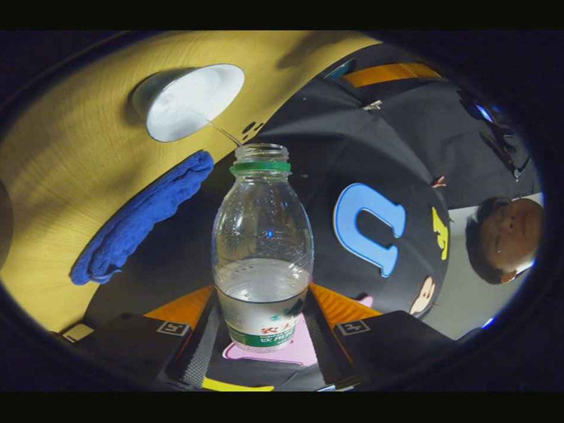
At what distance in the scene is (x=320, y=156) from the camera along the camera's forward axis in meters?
0.536

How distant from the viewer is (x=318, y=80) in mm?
459

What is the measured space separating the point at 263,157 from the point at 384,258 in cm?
67.9

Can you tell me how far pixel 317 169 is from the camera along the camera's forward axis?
0.542 m

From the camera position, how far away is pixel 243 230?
0.101 m

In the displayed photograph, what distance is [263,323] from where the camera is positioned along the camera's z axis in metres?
0.104

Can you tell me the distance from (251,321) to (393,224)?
0.662 metres

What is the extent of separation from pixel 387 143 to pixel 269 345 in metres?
0.684

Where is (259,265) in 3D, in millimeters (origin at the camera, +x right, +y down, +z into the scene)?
(-12, 34, 101)

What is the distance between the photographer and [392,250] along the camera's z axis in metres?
0.614

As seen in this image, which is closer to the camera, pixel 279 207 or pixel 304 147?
pixel 279 207

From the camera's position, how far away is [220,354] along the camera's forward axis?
345 millimetres

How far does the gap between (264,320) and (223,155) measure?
1.548ft

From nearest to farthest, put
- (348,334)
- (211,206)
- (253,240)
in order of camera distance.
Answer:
(348,334), (253,240), (211,206)

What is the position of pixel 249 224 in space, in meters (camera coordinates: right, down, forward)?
(-0.018, 0.008, 0.101)

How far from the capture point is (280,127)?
0.502m

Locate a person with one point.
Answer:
(508, 234)

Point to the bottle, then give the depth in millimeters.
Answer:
(262, 246), 100 millimeters

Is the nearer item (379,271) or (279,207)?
(279,207)

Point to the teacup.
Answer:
(190,102)
